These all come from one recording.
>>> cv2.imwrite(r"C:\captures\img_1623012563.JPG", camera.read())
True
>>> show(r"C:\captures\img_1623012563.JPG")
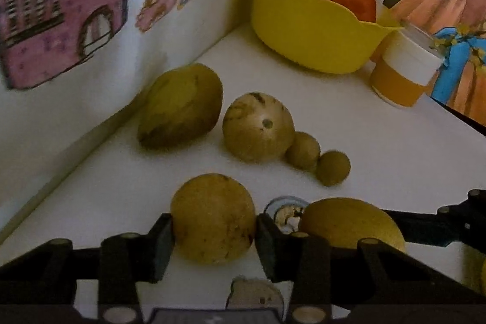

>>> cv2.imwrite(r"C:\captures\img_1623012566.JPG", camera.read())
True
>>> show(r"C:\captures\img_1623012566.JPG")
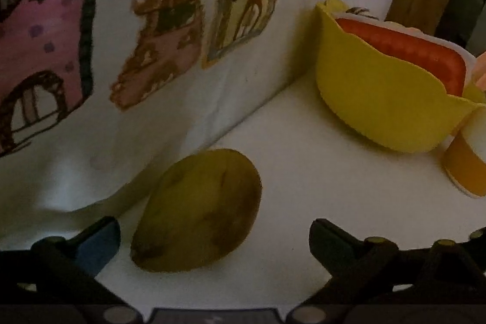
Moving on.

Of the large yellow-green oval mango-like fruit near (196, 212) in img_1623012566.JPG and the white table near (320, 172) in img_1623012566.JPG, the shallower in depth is the large yellow-green oval mango-like fruit.
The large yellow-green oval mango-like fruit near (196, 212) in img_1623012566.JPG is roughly 5 centimeters across.
